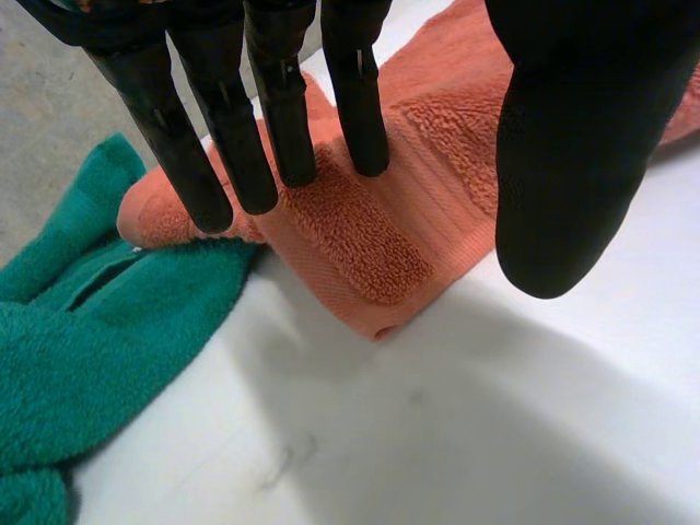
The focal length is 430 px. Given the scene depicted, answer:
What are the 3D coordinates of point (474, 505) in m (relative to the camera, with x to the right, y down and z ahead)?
(0.031, 0.061, 0.109)

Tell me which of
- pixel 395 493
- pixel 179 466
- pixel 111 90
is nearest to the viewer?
pixel 395 493

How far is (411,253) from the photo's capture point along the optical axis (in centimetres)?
15.8

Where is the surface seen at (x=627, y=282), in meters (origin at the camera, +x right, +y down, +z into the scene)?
(0.086, 0.005, 0.133)

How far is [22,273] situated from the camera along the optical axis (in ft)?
1.120

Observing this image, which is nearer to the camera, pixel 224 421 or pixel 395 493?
pixel 395 493

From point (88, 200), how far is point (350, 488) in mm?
358

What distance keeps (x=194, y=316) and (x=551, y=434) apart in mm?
178

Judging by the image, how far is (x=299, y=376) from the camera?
0.171m

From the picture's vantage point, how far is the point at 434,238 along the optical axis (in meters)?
0.161

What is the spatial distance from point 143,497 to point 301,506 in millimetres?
74

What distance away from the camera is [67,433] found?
0.190 metres

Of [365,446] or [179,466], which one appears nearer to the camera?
[365,446]

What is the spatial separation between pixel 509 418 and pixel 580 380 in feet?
0.073

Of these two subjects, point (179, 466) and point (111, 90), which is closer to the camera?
point (179, 466)

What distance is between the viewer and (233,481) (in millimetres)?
150

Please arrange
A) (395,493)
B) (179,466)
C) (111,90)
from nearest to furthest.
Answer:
1. (395,493)
2. (179,466)
3. (111,90)

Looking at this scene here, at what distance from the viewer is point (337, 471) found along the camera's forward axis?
5.26 inches

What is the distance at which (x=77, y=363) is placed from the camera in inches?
7.84

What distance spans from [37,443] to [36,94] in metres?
0.510

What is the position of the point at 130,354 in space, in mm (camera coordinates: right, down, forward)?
(-107, 43, 207)

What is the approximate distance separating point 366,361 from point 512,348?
0.052 metres

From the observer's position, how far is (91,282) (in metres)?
0.275
